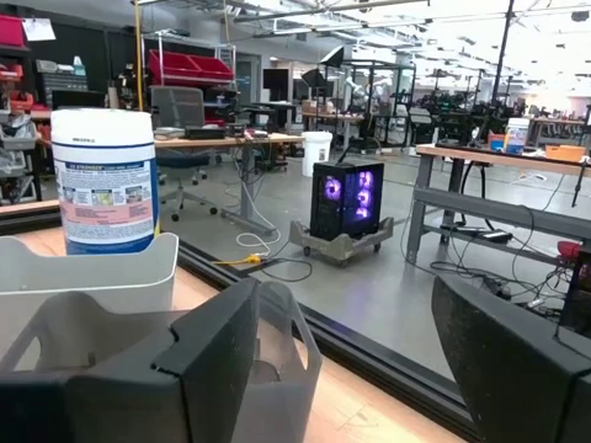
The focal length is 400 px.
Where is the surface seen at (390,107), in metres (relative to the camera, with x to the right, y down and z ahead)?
(1.222, -1.454, 5.074)

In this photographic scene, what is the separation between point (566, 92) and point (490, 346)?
224.83 inches

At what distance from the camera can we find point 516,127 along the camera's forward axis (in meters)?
1.916

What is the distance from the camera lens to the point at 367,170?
2903 mm

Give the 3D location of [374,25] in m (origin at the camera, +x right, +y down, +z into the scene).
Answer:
(1.015, -2.503, 5.057)

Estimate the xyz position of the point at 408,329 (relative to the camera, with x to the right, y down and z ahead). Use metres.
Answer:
(0.581, 0.555, 2.039)

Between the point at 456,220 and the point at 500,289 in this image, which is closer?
the point at 500,289

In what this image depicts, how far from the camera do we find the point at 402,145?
5.050 metres

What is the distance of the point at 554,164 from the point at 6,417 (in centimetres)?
205.0

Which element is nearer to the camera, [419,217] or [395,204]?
[419,217]

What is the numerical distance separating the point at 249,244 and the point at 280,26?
339.9cm

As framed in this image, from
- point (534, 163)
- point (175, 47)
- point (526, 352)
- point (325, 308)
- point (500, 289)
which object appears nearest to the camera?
point (526, 352)

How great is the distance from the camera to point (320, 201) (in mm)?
2872

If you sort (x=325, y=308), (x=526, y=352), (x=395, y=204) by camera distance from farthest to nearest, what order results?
(x=395, y=204) → (x=325, y=308) → (x=526, y=352)

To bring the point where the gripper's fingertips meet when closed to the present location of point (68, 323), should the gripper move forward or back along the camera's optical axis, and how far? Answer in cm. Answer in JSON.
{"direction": "forward", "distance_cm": 22.3}

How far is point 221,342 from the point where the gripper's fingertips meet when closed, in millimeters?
44

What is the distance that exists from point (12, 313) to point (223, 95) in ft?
11.327

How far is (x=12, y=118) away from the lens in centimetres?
226.2

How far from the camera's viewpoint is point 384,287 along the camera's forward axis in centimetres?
245.3

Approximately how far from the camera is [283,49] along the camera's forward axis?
5.172m

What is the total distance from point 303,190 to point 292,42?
2.023 metres

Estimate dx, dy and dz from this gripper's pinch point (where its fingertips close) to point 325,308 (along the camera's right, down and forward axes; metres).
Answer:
(0.154, 0.457, 2.082)

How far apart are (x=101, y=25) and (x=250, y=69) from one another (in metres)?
1.709

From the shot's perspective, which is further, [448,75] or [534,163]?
[448,75]

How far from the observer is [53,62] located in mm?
4035

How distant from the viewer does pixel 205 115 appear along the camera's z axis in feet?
11.472

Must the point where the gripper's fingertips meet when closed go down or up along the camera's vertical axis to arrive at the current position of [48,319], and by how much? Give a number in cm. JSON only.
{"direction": "down", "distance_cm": 5.9}
